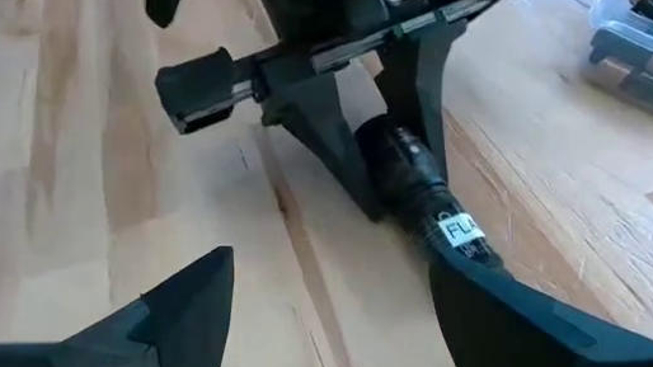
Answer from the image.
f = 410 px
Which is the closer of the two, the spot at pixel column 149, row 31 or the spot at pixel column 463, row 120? The spot at pixel column 463, row 120.
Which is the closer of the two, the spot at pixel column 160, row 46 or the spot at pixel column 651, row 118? The spot at pixel column 651, row 118.
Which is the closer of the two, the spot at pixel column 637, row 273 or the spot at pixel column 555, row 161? The spot at pixel column 637, row 273.
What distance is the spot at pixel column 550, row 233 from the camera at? 204mm.
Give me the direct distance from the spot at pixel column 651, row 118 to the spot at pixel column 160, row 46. 325mm.
